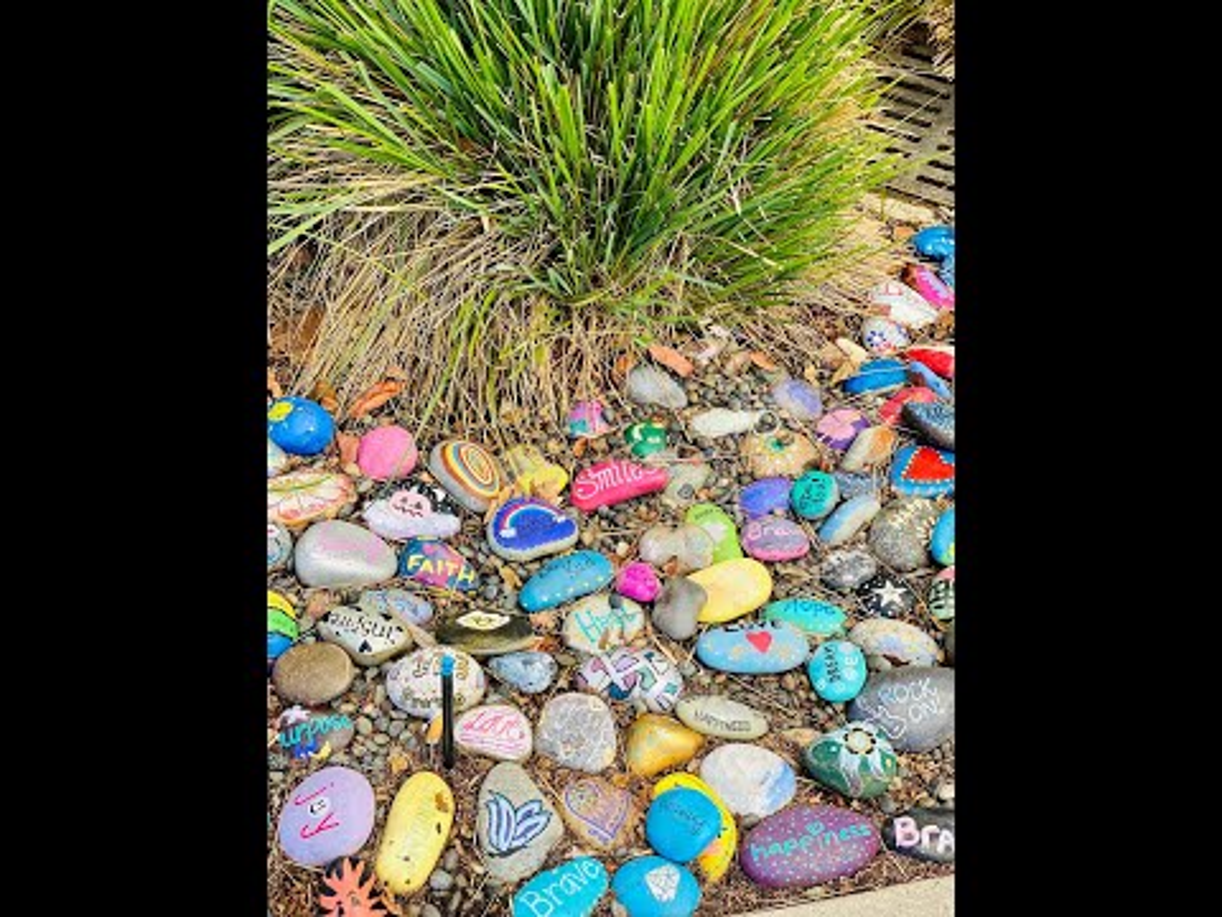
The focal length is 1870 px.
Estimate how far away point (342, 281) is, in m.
1.809
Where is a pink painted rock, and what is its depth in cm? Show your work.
Position in the image: (614, 482)
Edge pixels: (574, 490), (665, 475)
Apparent size = sqrt((665 - 574)**2 + (490 - 475)**2) = 92 px
Actual size ~ 8.5 cm
Depth = focal length * actual size / apparent size = 1870 * 8.5 / 92 = 172.8 cm
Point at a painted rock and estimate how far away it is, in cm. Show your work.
Position in the image: (808, 846)
Edge pixels: (739, 859), (877, 834)
Apparent size = sqrt((877 - 739)**2 + (859 - 834)**2) = 140 px
Actual size ~ 10.9 cm
Depth = focal length * actual size / apparent size = 1870 * 10.9 / 140 = 145.6 cm
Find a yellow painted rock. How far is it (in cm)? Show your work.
Position in the image: (416, 834)
Edge pixels: (395, 892), (436, 775)
Apparent size = sqrt((436 - 395)**2 + (892 - 775)**2) = 124 px
Actual size ~ 9.5 cm
Depth = focal length * actual size / apparent size = 1870 * 9.5 / 124 = 143.3 cm
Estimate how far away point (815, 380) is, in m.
1.866
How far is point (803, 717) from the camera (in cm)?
155.8
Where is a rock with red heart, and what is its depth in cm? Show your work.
Position in the image: (752, 648)
Edge pixels: (696, 648), (808, 648)
Apparent size = 808 - 696 = 112 px
Actual size ~ 9.5 cm
Depth = focal length * actual size / apparent size = 1870 * 9.5 / 112 = 158.6 cm
